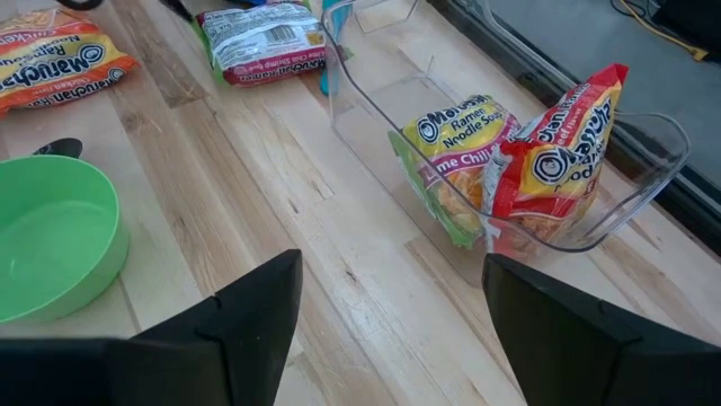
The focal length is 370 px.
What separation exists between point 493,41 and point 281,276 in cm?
45.0

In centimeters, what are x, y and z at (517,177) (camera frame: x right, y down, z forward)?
(10.2, -1.8, 23.6)

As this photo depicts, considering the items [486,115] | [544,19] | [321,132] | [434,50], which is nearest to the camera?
[486,115]

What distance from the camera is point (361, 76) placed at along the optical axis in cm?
40.7

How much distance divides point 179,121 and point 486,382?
345 millimetres

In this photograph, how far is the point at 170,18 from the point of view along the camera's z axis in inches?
16.57

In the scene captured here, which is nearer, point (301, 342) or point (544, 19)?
point (301, 342)

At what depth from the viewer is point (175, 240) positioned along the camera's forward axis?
28.8 cm

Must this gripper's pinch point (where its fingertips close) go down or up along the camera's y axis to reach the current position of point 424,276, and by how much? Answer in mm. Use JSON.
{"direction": "down", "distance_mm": 39}

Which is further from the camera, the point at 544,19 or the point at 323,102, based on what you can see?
the point at 544,19

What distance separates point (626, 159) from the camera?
1.232 ft

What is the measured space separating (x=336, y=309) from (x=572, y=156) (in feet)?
0.63

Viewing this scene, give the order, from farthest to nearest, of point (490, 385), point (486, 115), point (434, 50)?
point (434, 50) → point (486, 115) → point (490, 385)

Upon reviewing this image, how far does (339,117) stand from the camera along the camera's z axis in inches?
14.47

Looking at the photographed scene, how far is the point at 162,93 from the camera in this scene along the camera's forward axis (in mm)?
363

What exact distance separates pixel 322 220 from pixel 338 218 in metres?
0.01

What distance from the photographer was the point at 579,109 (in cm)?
23.7

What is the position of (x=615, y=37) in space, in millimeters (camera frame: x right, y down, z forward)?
(1484, -975, 2107)

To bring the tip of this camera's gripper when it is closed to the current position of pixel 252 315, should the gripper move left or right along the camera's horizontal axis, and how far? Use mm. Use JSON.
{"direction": "left", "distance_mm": 31}

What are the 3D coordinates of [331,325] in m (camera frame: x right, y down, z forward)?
(-0.021, 0.088, 0.268)

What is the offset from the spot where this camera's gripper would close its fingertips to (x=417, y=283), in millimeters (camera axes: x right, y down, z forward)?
(35, 43, 183)

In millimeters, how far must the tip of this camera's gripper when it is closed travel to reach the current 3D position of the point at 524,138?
171

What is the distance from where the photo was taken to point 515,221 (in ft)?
0.82

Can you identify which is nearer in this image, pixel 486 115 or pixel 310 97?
pixel 486 115

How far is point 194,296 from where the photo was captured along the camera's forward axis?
10.55 inches

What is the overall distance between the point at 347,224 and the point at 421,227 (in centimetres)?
6.4

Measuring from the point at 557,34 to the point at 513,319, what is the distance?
96.91 inches
